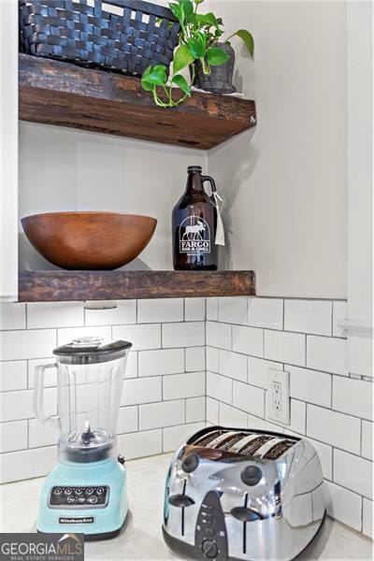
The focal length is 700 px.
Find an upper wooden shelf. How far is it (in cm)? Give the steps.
Location: (125, 107)
Endpoints: (21, 86), (252, 125)
Apparent size = √((252 − 21)² + (125 − 86)²) = 234 px
True size ≈ 51.9 cm
Distance from the camera = focal length × true size ÷ apparent size = 700 × 51.9 ÷ 234 = 155.3 cm
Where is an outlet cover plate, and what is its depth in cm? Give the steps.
Location: (279, 395)
Endpoints: (277, 369), (280, 422)
Apparent size = √((280 − 277)² + (422 − 369)²) = 53 px
True size ≈ 11.7 cm
Distance from the camera = focal length × true size ÷ apparent size = 700 × 11.7 ÷ 53 = 154.5 cm
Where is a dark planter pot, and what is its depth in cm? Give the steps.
Location: (217, 75)
Endpoints: (206, 91), (234, 51)
Apparent size = √((234 − 206)² + (91 − 51)²) = 49 px
True size ≈ 11.0 cm
Distance from the camera = focal length × true size ÷ apparent size = 700 × 11.0 ÷ 49 = 157.1 cm
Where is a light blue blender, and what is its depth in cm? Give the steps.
Location: (84, 440)
Endpoints: (86, 538), (88, 338)
Apparent size = √((88 − 86)² + (538 − 338)²) = 200 px
True size ≈ 42.3 cm
Distance from the camera = focal length × true size ÷ apparent size = 700 × 42.3 ÷ 200 = 148.0 cm
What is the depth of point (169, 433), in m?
1.810
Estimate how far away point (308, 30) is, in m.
1.487
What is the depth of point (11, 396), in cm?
162.7
